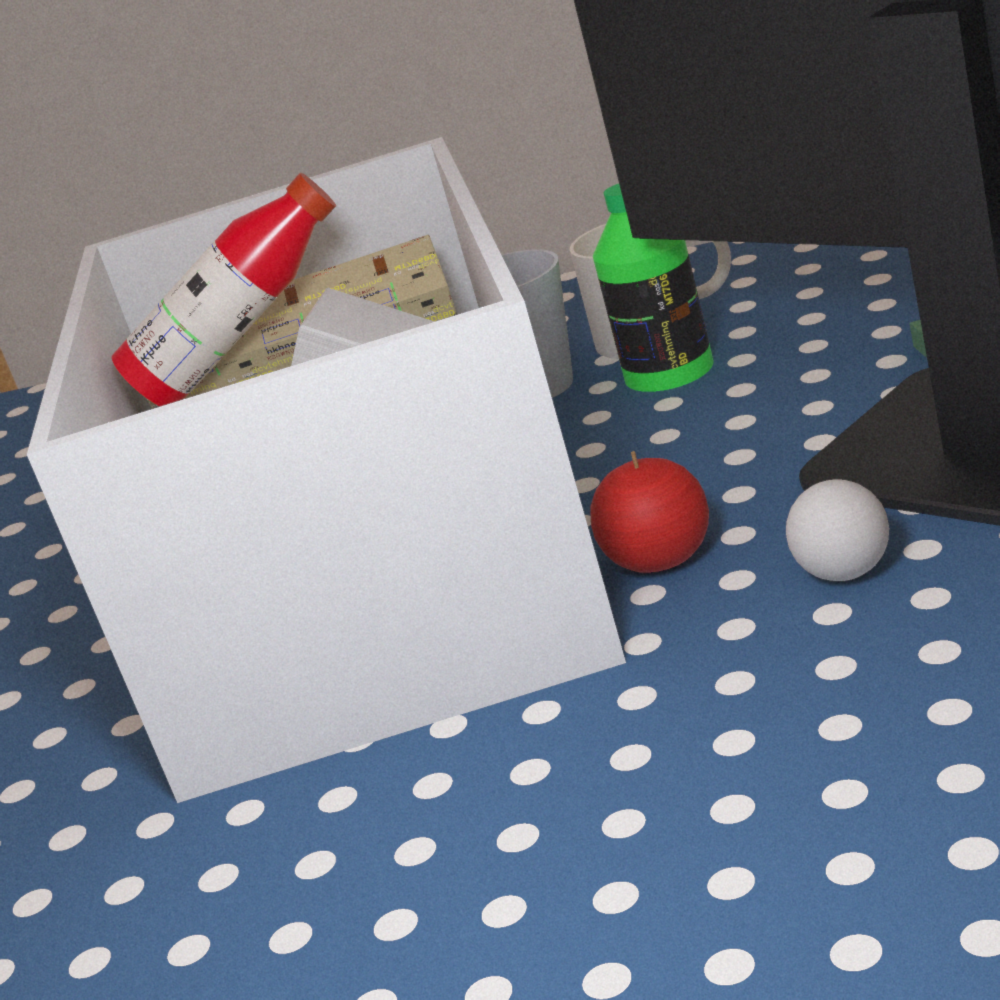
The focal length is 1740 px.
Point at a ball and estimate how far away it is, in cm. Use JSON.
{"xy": [837, 530], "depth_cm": 94.8}
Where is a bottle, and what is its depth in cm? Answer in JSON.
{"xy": [650, 305], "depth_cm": 125.2}
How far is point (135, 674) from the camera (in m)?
0.928
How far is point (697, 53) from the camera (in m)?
1.069
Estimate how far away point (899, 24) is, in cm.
93.3
